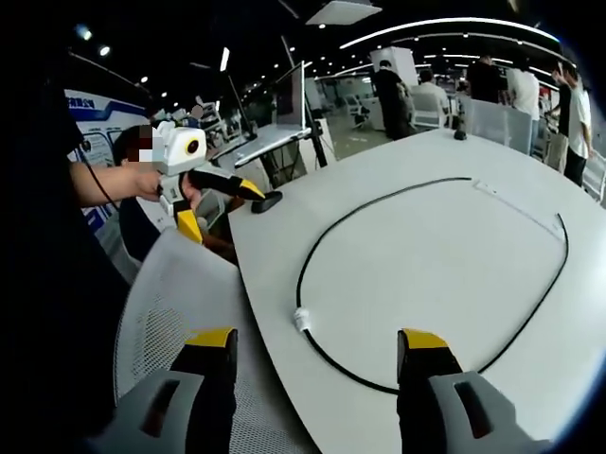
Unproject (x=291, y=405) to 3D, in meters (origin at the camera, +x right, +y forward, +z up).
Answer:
(-0.024, 0.180, -0.210)

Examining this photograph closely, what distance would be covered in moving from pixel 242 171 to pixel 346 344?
183.6 centimetres

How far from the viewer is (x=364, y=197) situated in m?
0.465

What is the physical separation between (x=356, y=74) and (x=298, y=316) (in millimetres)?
6123

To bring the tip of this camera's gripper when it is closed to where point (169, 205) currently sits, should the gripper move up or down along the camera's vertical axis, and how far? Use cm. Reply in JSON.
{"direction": "up", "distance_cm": 9.9}

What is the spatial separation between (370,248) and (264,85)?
5357 mm

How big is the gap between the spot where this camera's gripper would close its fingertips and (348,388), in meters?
0.126

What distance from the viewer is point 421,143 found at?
694 mm

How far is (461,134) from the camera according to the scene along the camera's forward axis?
0.640m

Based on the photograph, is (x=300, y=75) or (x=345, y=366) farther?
(x=300, y=75)

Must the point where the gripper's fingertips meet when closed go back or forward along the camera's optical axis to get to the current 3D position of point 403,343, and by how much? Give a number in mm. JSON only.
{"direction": "back", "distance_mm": 45}

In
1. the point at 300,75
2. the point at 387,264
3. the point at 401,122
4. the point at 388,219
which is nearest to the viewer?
the point at 387,264

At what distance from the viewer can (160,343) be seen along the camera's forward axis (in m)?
0.160

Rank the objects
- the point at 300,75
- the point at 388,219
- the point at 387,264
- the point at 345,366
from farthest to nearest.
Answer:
the point at 300,75, the point at 388,219, the point at 387,264, the point at 345,366

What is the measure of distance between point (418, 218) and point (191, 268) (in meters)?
0.427

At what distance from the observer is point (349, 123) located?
14.058 feet

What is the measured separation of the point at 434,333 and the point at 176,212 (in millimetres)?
350

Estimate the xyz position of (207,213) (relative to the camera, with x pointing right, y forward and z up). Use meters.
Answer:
(-0.719, 1.274, 0.152)

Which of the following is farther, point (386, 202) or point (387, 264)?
point (386, 202)

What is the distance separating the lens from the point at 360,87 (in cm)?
434.0

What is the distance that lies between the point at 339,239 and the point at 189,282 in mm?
274

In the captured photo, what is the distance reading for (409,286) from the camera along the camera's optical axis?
25.5 cm

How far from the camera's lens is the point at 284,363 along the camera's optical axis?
0.216m

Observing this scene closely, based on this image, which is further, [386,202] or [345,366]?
[386,202]

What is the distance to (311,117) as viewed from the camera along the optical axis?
672 mm

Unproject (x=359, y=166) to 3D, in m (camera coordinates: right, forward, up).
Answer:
(0.160, 0.615, 0.222)

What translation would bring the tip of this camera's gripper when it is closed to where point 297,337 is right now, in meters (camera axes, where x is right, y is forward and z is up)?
(-0.021, 0.118, -0.075)
